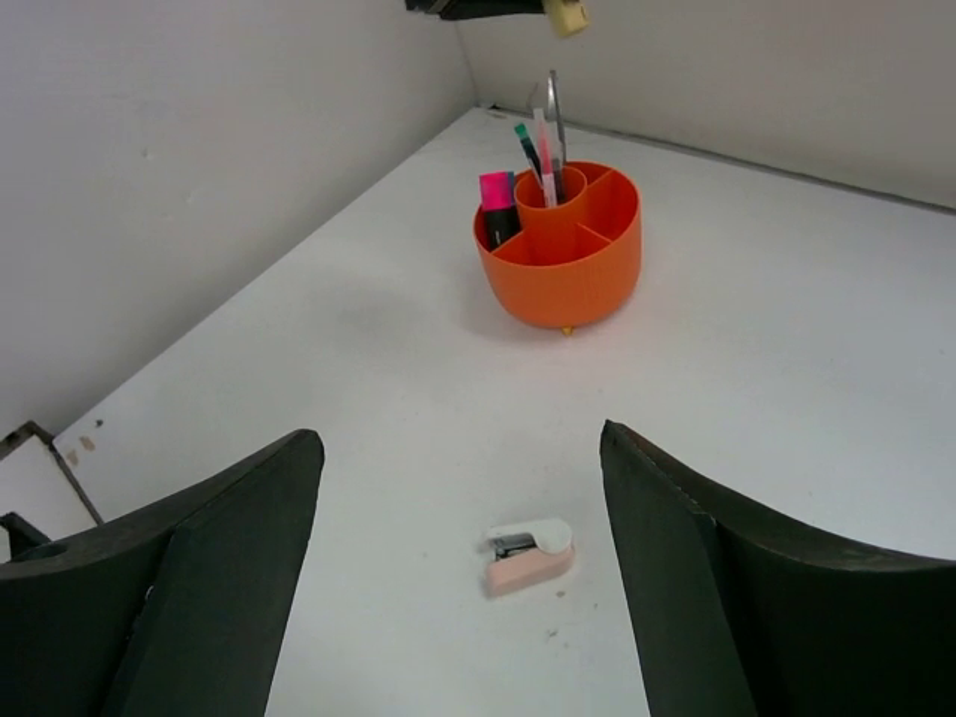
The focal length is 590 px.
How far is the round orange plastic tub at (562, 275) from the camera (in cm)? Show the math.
Real span ≈ 13.5 cm
Edges: (484, 266), (640, 231)
Apparent span = √((640 − 484)² + (266 − 231)²) = 160 px
Distance from the camera = focal length × real span / apparent span = 590 × 13.5 / 160 = 49.8 cm
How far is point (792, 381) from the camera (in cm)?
46.4
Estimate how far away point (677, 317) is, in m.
0.533
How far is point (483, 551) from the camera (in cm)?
43.6
